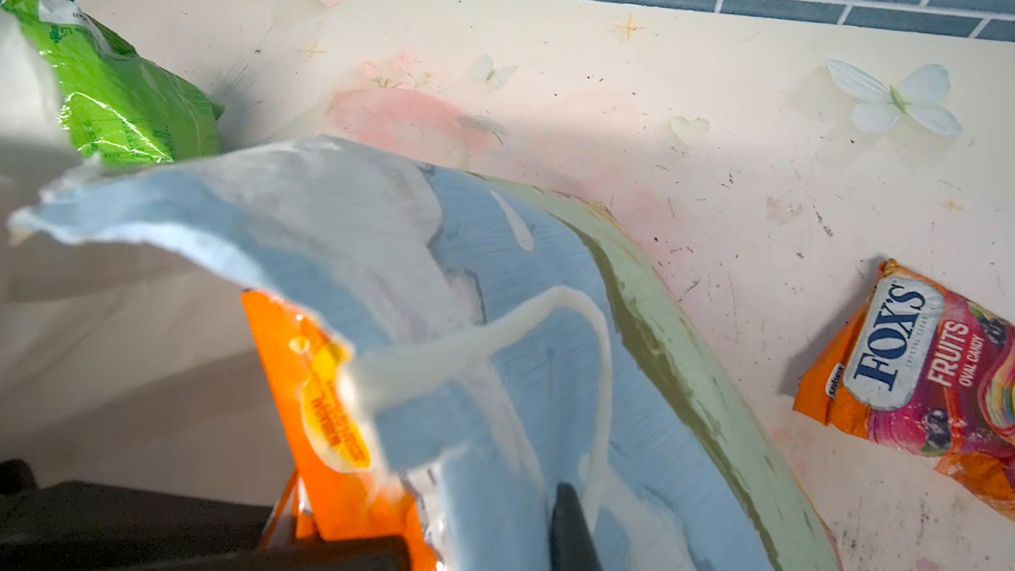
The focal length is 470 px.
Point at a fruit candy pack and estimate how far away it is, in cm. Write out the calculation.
Position in the image: (934, 381)
Edge pixels: (945, 474), (1004, 319)
Apparent size = √((1004 - 945)² + (474 - 319)²) = 166 px
True size ≈ 9.5 cm
Distance = focal length × true size / apparent size = 470 × 9.5 / 166 = 26.9 cm
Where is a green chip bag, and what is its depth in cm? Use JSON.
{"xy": [135, 116], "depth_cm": 32.7}
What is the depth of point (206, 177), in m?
0.07
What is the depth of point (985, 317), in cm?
29.3
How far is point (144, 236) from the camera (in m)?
0.07
